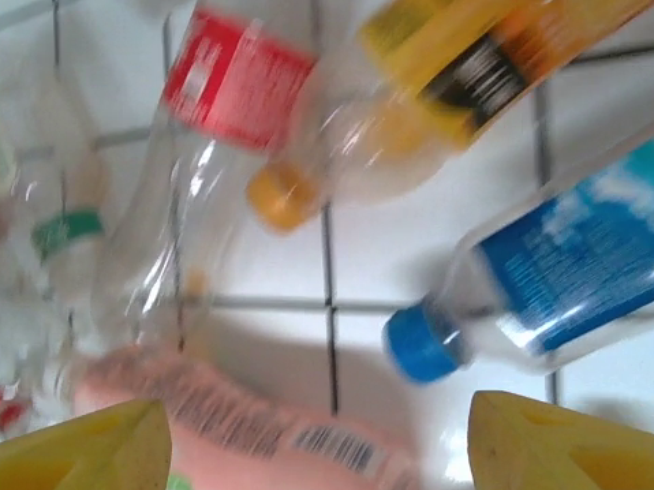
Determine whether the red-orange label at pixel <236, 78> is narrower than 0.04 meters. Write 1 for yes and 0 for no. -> 0
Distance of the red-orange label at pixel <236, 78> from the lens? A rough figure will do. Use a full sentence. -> By my estimate, the red-orange label at pixel <236, 78> is 0.22 meters from the camera.
